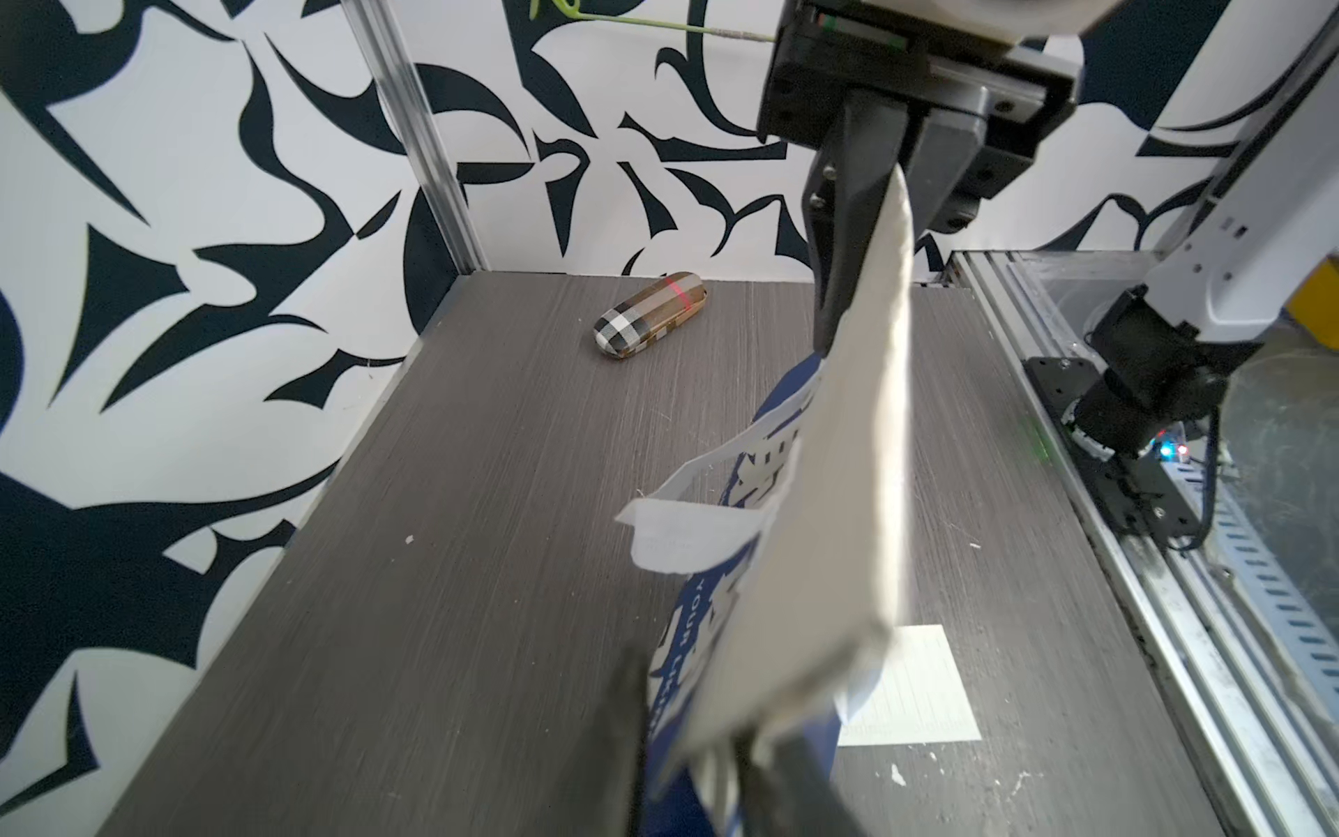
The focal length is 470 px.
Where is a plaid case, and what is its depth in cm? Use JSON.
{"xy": [650, 323], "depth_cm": 55.7}
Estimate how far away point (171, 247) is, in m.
0.350
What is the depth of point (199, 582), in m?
0.367
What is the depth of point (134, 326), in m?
0.329
